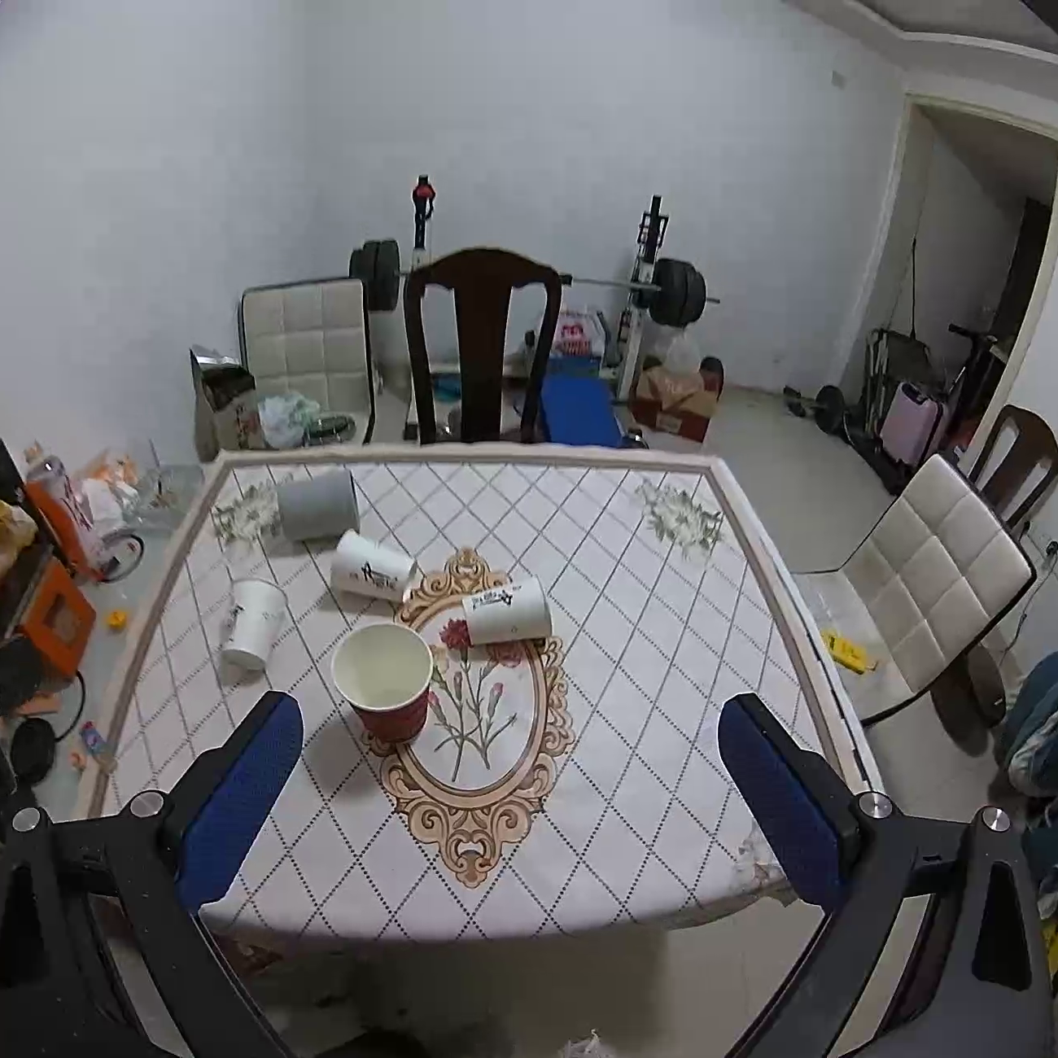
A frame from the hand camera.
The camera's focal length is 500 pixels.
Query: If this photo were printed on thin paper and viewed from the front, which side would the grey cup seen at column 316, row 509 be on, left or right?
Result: left
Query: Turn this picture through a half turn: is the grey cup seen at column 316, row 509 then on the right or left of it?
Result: right
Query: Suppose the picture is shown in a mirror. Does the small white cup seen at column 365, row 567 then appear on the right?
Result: yes
